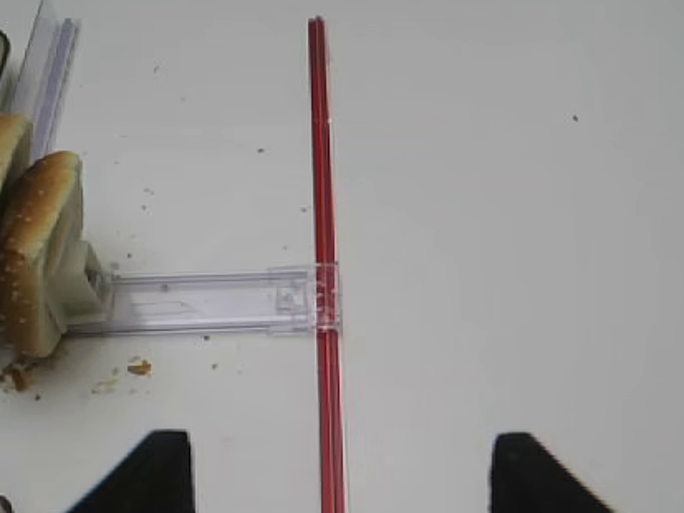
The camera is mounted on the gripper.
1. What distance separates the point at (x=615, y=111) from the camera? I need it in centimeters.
about 44.8 cm
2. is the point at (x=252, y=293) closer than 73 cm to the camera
yes
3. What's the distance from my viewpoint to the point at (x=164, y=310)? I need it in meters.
about 0.387 m
